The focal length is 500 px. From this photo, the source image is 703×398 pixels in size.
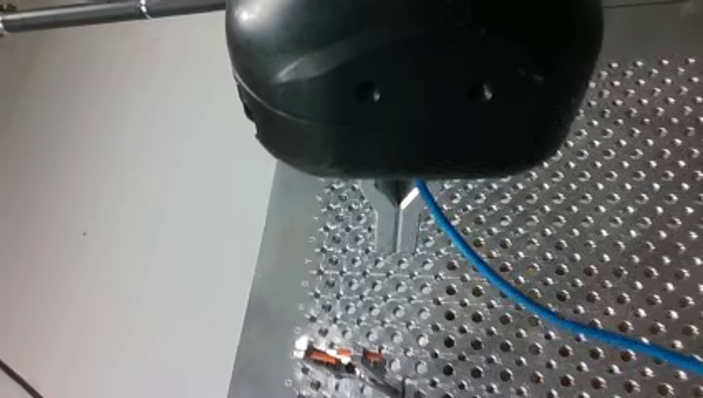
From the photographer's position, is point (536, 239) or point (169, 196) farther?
point (169, 196)

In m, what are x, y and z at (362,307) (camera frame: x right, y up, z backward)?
(0.005, -0.079, -0.406)

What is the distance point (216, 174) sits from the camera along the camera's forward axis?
4.566 feet

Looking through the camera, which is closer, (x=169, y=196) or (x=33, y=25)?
(x=33, y=25)

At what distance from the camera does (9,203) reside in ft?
5.020

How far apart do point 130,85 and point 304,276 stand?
1476 mm

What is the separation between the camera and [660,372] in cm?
33.6

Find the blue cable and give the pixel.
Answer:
(518,297)

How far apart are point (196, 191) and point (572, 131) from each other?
1.135 meters

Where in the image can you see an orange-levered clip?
[340,357]

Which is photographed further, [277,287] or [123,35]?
[123,35]

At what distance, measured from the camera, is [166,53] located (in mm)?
1667

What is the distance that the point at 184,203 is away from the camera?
137.0 centimetres

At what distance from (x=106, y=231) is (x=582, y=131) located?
51.85 inches

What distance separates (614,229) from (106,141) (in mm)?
1527

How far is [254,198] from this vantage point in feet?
4.362

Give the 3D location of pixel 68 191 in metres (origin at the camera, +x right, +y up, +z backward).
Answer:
(-0.850, 0.055, -1.501)

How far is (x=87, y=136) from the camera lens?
1.586 meters

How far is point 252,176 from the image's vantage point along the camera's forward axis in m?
1.367
